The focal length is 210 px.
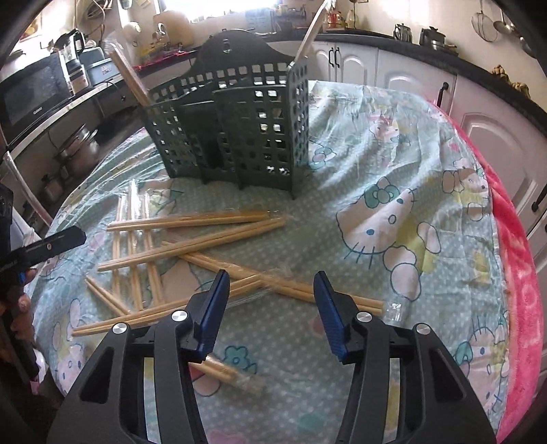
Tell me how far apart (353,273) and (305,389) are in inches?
3.45

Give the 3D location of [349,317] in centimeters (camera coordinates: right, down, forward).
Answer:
(3.2, 3.9, 7.7)

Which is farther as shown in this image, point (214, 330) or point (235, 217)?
point (235, 217)

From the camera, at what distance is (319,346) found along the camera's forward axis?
0.114 m

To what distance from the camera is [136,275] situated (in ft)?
0.522

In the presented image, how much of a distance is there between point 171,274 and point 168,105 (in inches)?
6.23

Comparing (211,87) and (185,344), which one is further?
(211,87)

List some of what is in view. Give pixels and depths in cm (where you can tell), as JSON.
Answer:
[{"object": "pink blanket", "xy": [519, 273]}, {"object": "microwave", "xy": [31, 95]}, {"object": "dark green lattice utensil holder", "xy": [239, 130], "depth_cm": 16.5}, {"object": "cartoon-cat tablecloth", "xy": [393, 211], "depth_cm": 16.3}]

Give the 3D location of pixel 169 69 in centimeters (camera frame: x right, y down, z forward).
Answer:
(-70.2, -106.6, 102.1)

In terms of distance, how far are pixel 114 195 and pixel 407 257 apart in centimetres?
35.7

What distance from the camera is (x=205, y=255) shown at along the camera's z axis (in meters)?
0.167

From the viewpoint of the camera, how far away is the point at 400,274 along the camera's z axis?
0.135m

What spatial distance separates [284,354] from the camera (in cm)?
11.4

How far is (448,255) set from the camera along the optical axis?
13.5cm

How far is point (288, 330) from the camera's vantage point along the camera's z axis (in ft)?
0.406

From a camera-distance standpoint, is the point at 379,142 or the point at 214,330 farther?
the point at 379,142

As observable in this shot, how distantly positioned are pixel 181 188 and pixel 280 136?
0.139m

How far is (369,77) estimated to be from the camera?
0.673 m
